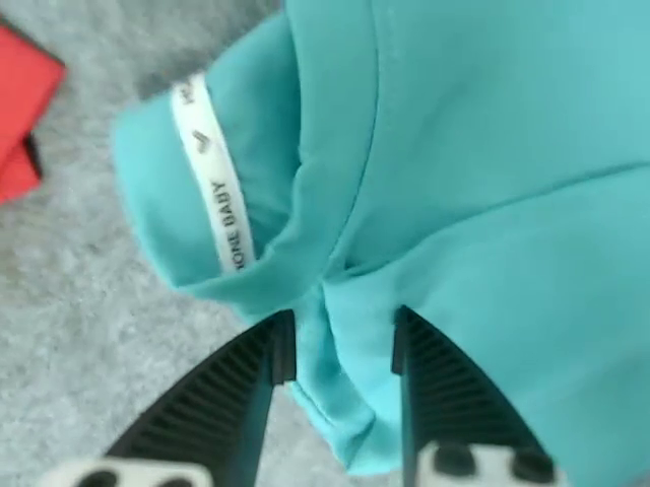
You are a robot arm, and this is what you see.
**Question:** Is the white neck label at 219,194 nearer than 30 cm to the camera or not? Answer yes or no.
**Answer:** Yes.

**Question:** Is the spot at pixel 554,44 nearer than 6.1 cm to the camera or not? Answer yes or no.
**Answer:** No.

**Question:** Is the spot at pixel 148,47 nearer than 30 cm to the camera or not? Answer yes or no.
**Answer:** Yes.

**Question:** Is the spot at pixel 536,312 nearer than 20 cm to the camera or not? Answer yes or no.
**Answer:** Yes.

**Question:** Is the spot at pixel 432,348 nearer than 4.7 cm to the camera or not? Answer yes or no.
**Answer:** No.

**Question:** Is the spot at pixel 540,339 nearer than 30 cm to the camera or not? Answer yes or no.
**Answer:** Yes.

